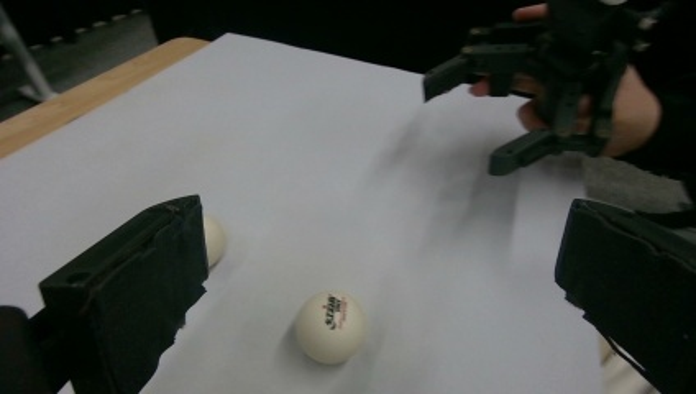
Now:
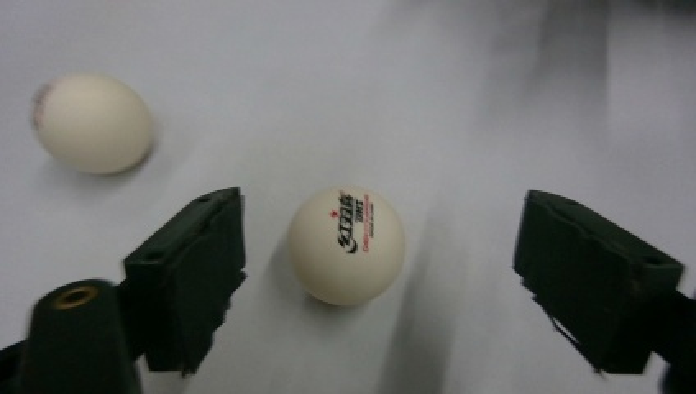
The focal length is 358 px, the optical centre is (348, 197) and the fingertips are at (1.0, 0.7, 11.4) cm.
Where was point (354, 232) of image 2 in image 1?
[334, 317]
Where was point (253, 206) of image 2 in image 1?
[276, 299]
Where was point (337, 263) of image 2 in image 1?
[323, 334]
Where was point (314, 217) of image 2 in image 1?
[312, 308]
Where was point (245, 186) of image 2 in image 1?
[271, 286]
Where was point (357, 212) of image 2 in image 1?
[337, 306]
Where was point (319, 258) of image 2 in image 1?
[313, 331]
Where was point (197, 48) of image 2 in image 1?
[251, 189]
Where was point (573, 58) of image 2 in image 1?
[492, 208]
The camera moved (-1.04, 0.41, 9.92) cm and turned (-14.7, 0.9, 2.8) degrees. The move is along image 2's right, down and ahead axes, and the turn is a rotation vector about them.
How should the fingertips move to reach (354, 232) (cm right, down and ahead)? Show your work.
Same point in image 1: (334, 317)
Lens distortion: small
Corrected for the turn = (334, 317) rotated by (14.7, -0.9, -2.8) degrees = (333, 222)
Parallax in x = 333 − 354 = -21 px
Pixels from centre = 333 − 348 = -15 px
Depth = (focal length × move right − pixels from centre × move ahead) / parallax = (358 × (-1.04) − (-15) × 9.92) / (-21) = (-372.32 − (-148.8)) / (-21) = -223.52 / (-21) = 10.6 cm
Right of the camera = (x − centre x) × depth / focal length = (354 − 348) × 10.6 / 358 = 0.2 cm
Down from the camera = (y − centre y) × depth / focal length = (232 − 197) × 10.6 / 358 = 1.0 cm
From the fingertips = (right, down, depth) − fingertips = (0.2, 1.0, 10.6) − (1.0, 0.7, 11.4) = (-0.8, 0.3, -0.8) cm
Is that point where the fingertips would close? yes
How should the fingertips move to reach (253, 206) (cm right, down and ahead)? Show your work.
Same point in image 1: (276, 299)
Lens distortion: small
Corrected for the turn = (276, 299) rotated by (14.7, -0.9, -2.8) degrees = (276, 208)
Parallax in x = 276 − 253 = 23 px
Pixels from centre = 276 − 348 = -72 px
Depth = (focal length × move right − pixels from centre × move ahead) / parallax = (358 × (-1.04) − (-72) × 9.92) / 23 = (-372.32 − (-714.24)) / 23 = 341.92 / 23 = 14.9 cm
Right of the camera = (x − centre x) × depth / focal length = (253 − 348) × 14.9 / 358 = -4.0 cm
Down from the camera = (y − centre y) × depth / focal length = (206 − 197) × 14.9 / 358 = 0.4 cm
From the fingertips = (right, down, depth) − fingertips = (-4.0, 0.4, 14.9) − (1.0, 0.7, 11.4) = (-5.0, -0.3, 3.5) cm
Is that point where the fingertips would close? no
